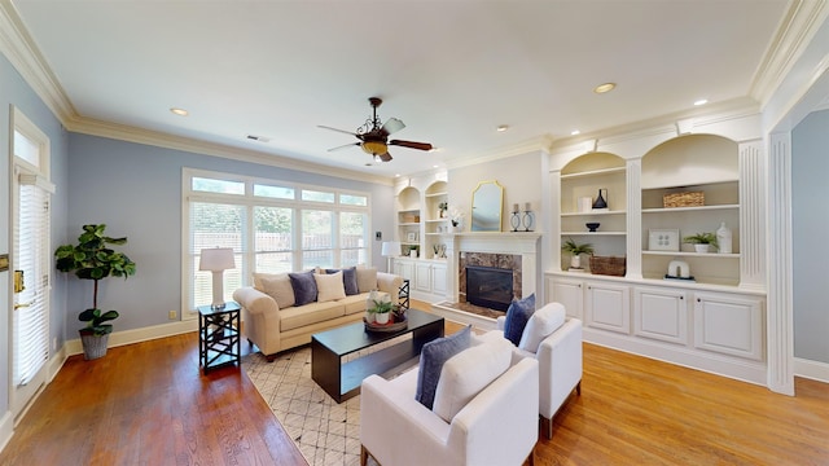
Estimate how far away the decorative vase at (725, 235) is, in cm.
318.0
